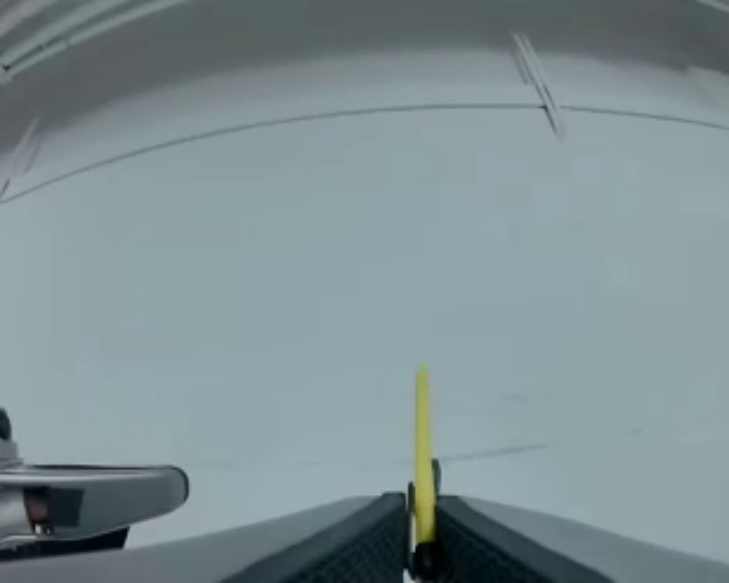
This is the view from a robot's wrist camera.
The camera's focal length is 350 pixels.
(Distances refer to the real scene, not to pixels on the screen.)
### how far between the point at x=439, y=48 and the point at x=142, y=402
157.1 centimeters

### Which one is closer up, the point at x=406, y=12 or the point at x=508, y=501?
the point at x=508, y=501

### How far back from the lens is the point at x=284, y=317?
86.0 centimeters

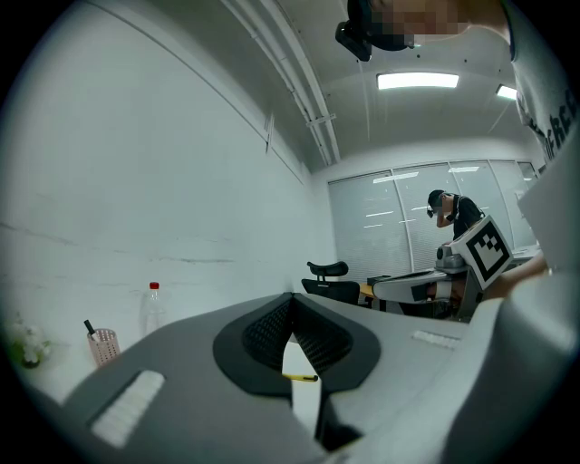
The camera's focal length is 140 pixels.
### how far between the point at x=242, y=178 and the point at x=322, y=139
144.7 centimeters

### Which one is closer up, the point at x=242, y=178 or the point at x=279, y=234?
the point at x=242, y=178

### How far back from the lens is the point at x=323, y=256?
193.3 centimeters

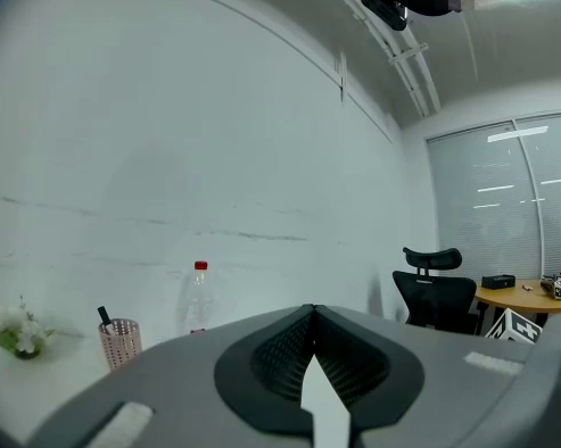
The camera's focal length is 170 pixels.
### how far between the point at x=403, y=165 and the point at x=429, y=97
87.1 centimeters

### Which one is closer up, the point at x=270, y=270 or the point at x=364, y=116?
the point at x=270, y=270

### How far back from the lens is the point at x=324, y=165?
77.8 centimeters

